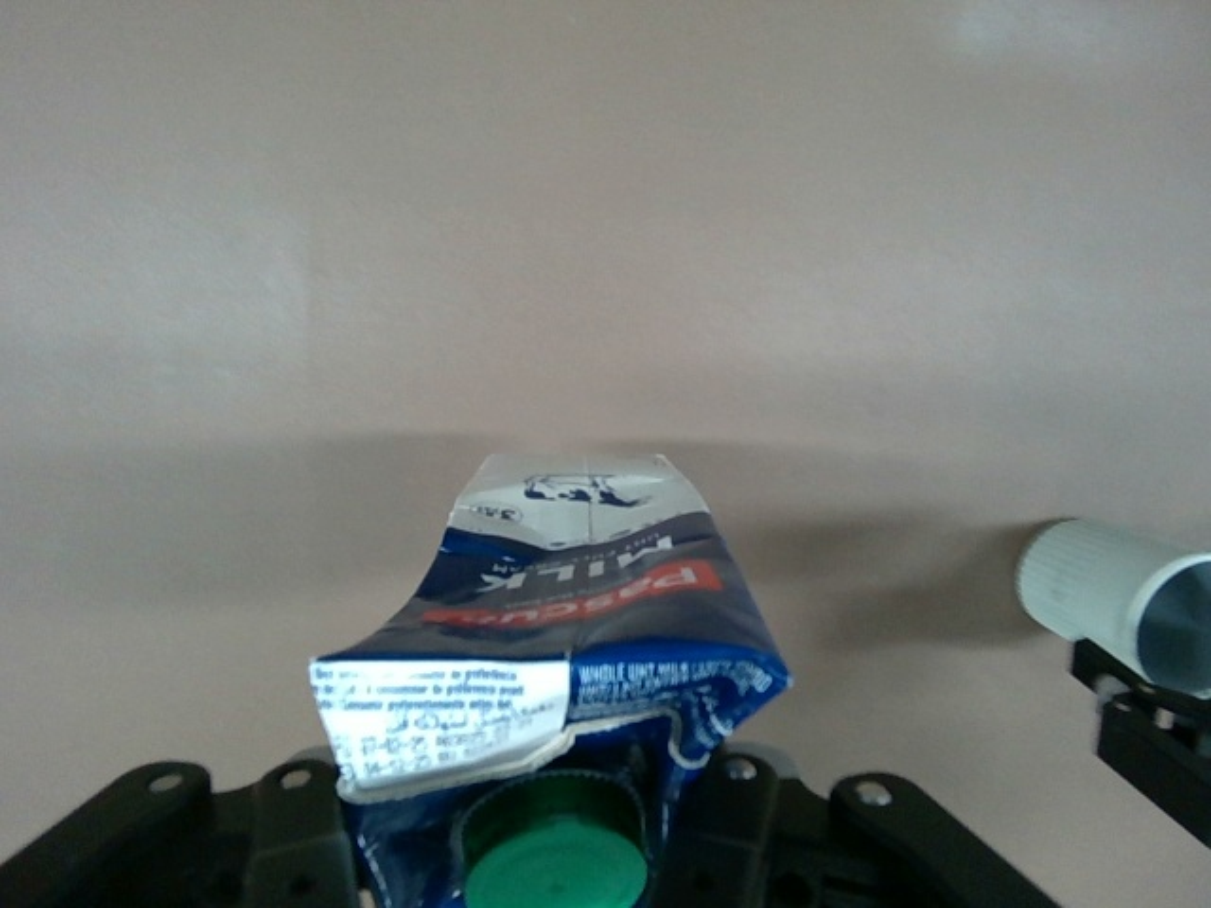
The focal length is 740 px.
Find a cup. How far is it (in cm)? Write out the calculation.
Pixel: (1113, 581)
Edge pixels: (1107, 654), (1141, 536)
Size in pixels = √((1141 − 1107)² + (654 − 536)²) = 123 px
Real size ≈ 6.9 cm
Distance = focal length × real size / size in pixels = 740 × 6.9 / 123 = 41.5 cm
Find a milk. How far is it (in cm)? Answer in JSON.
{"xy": [589, 598], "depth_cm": 13.4}
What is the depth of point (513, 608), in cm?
13.1
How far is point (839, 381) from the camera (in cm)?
43.1
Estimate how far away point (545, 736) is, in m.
0.108
